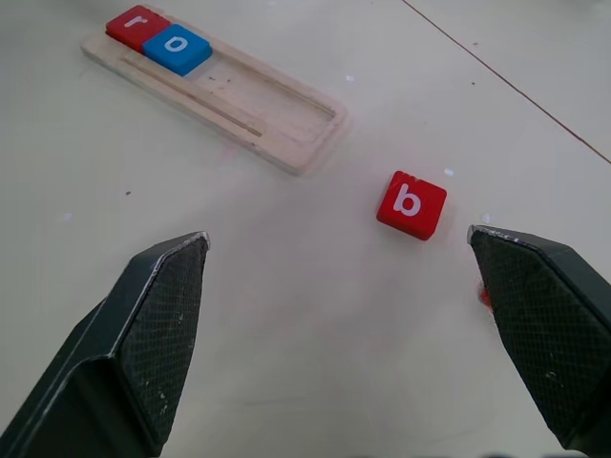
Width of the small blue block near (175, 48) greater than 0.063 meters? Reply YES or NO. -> NO
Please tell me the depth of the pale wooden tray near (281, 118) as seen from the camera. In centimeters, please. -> 23.0 centimeters
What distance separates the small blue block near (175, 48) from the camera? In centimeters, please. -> 23.6 centimeters
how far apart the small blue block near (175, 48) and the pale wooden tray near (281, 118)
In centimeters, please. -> 8.3 centimeters
